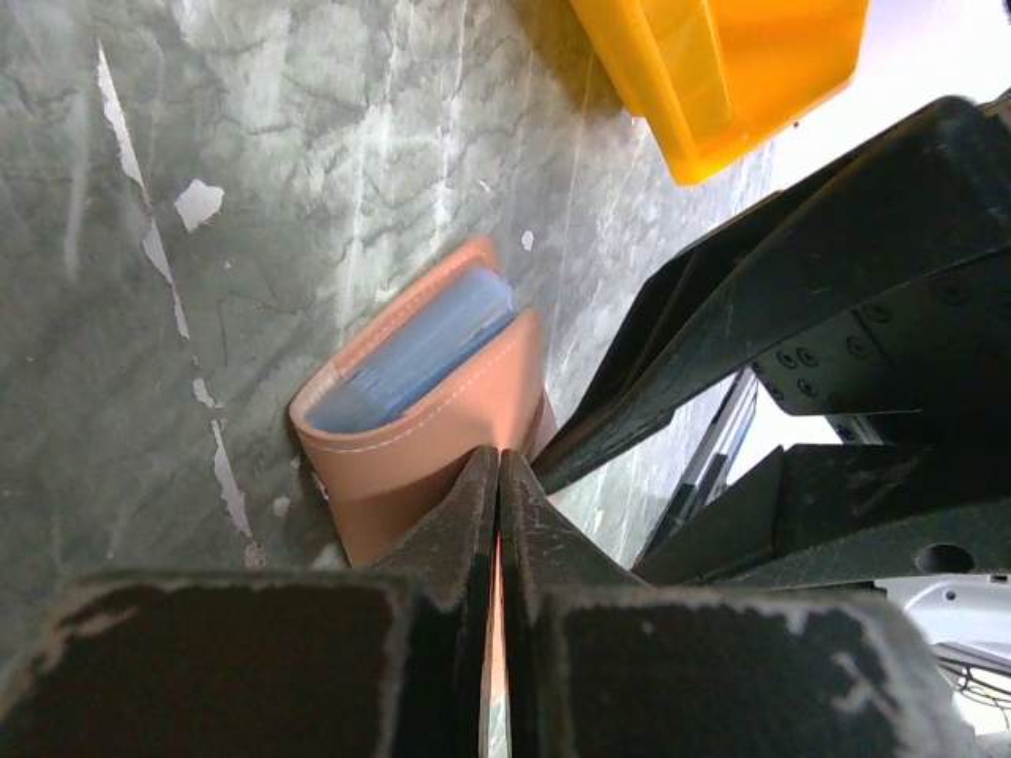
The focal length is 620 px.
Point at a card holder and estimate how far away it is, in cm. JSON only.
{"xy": [384, 474], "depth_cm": 13.1}
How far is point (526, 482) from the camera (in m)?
0.118
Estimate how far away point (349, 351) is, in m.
0.133
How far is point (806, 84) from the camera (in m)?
0.216
